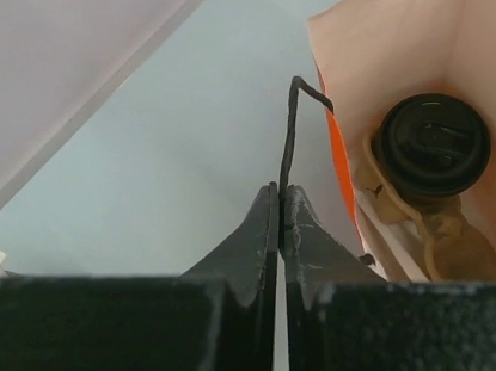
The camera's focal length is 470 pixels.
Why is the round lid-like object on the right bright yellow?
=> It's actually black.
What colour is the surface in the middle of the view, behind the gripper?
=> It is a pale blue-grey.
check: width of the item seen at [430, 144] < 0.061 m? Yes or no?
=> No
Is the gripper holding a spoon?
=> No, it is holding a thin, dark, bent strip.
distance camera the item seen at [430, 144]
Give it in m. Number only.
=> 0.370
